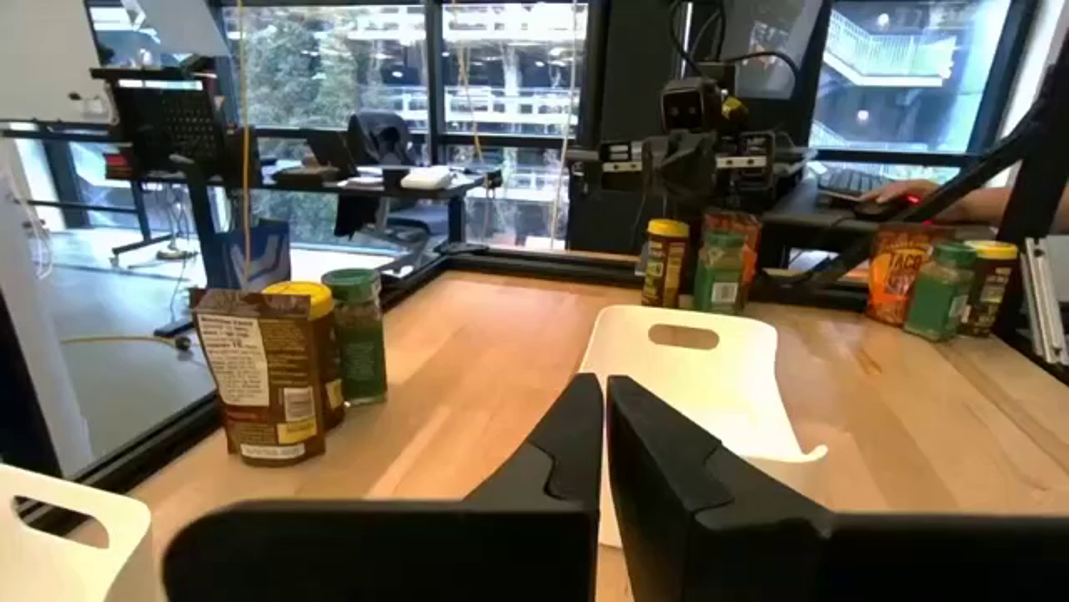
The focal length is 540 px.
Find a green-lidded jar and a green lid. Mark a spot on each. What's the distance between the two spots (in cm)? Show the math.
Green-lidded jar: pixel (354, 285), depth: about 41.2 cm
Green lid: pixel (956, 253), depth: about 58.9 cm
Difference in the image plane: about 60.0 cm
Depth difference = 58.9 - 41.2 = 17.7 cm
Distance = sqrt(difference in the image plane^2 + depth difference^2) = sqrt(60.0^2 + 17.7^2) = 62.6 cm
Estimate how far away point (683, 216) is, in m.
0.68
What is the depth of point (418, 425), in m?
0.42
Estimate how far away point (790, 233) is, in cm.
97.3
